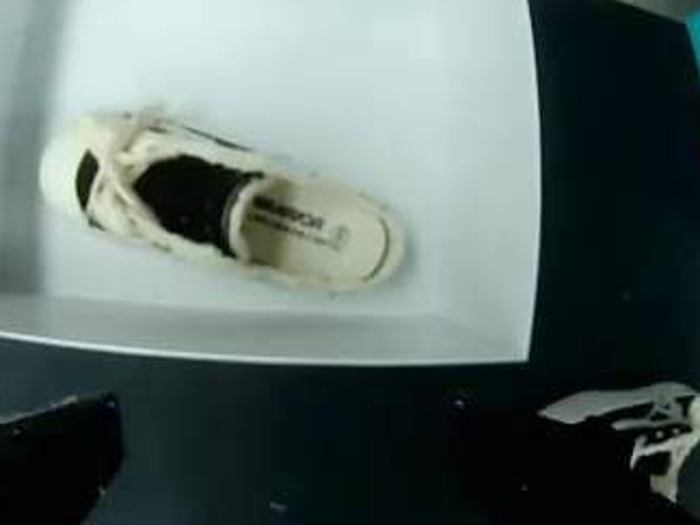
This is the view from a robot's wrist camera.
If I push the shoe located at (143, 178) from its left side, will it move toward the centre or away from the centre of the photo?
toward the centre
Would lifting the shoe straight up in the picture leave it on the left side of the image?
yes
